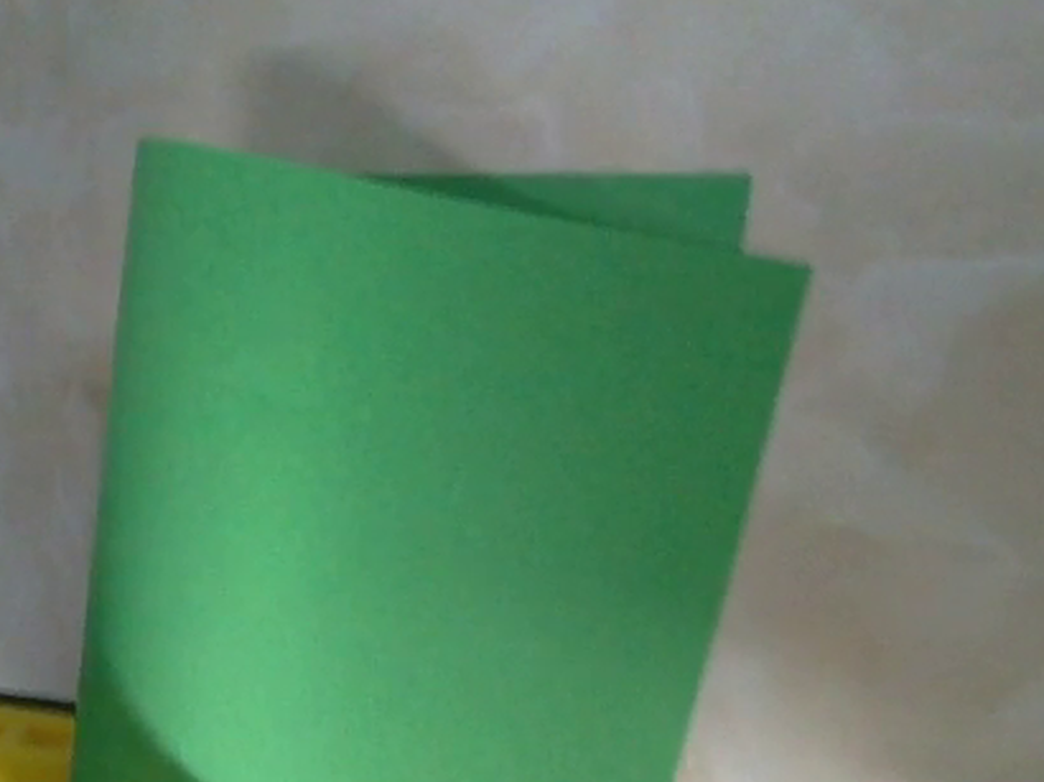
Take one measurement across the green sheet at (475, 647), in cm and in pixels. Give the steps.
Real size ≈ 8.4 cm
Edge pixels: (89, 606), (699, 671)
Size in the image = √((699 − 89)² + (671 − 606)²) = 613 px
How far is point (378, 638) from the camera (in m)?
0.13
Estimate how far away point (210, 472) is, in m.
0.13
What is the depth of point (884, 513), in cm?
10.5
